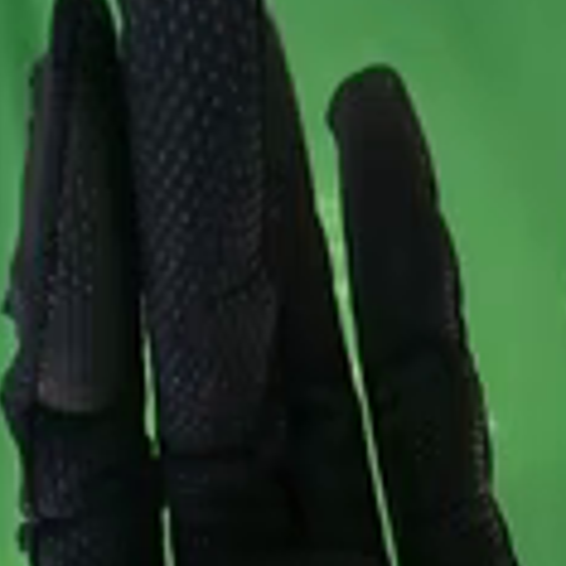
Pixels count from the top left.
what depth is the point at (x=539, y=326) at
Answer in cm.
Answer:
Somewhere near 111.3 cm.
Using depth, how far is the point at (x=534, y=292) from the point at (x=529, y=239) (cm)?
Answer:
About 6.3 cm.
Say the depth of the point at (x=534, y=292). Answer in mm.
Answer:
Roughly 1109 mm.
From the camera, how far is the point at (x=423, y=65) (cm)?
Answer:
About 111.3 cm.
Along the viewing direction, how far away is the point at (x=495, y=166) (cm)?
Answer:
The camera is 110.2 cm from the point at (x=495, y=166).
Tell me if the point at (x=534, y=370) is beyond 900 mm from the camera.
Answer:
yes
